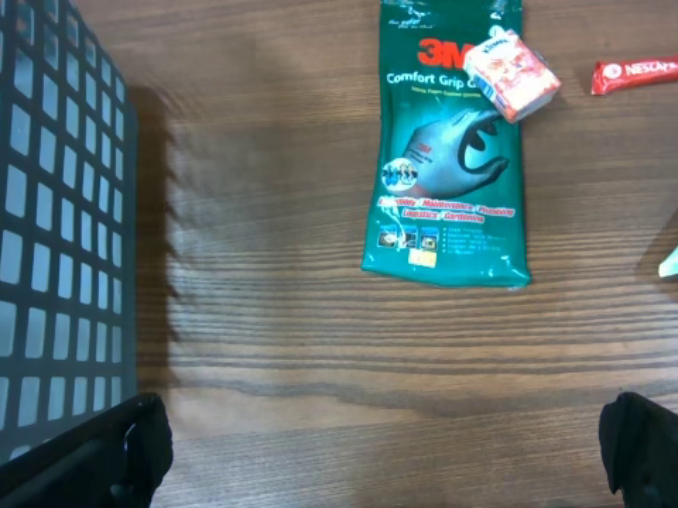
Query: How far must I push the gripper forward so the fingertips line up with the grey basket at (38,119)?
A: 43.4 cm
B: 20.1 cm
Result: B: 20.1 cm
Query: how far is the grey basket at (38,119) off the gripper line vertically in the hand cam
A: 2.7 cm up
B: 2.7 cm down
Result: A: 2.7 cm up
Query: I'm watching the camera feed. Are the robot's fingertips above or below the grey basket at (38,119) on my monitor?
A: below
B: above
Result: A: below
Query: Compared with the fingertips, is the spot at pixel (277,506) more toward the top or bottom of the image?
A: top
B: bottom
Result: B: bottom
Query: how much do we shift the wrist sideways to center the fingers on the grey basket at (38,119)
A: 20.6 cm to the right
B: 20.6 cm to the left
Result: B: 20.6 cm to the left
